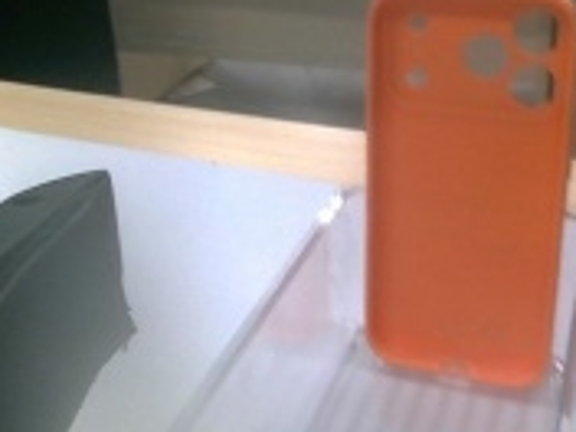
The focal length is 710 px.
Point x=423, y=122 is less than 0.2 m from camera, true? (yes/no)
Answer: No
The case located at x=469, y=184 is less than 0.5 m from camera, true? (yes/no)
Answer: Yes
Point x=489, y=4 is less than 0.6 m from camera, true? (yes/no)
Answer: Yes
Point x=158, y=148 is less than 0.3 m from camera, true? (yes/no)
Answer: No
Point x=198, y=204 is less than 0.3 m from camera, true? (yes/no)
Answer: No
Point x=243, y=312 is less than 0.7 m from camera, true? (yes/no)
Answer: Yes
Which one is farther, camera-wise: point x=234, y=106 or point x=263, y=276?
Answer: Point x=234, y=106
